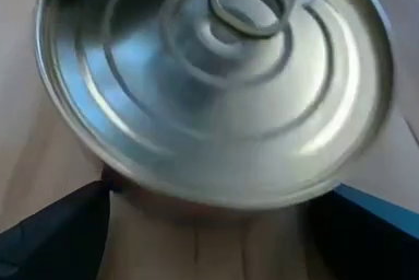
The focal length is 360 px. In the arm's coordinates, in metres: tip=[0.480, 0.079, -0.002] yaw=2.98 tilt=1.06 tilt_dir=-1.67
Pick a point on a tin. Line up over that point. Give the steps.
Tin: pixel (219, 65)
Where the gripper would land: (216, 192)
Offset right in the image ~ 0.003 m
Offset up in the image ~ 0.009 m
Image right, in the arm's axes = (cos(yaw), sin(yaw)) = (cos(2.98), sin(2.98)) = (-0.987, 0.161)
Image up, in the arm's axes = (-sin(yaw), cos(yaw)) = (-0.161, -0.987)
Move = offset right * image right + offset up * image up = 0.003 * (-0.987, 0.161) + 0.009 * (-0.161, -0.987) = (-0.004, -0.008) m
Target = tip + move = (0.480, 0.079) + (-0.004, -0.008) = (0.476, 0.071) m
Distance to move = sqrt((-0.004)**2 + (-0.008)**2) = 0.009 m
Lined up to begin with (within 0.02 m)? 0.009 < 0.02, so yes
